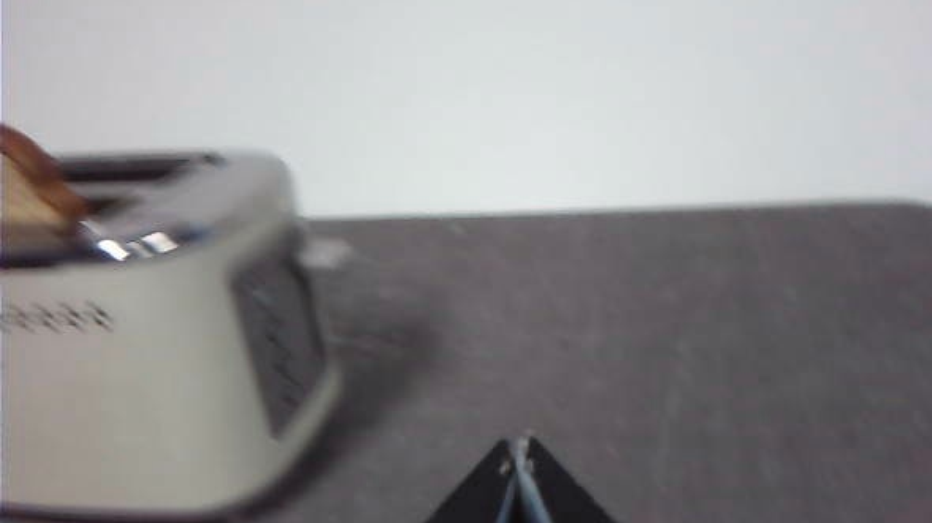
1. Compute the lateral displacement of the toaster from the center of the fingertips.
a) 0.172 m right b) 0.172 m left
b) 0.172 m left
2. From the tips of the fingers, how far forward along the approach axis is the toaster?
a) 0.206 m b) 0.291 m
a) 0.206 m
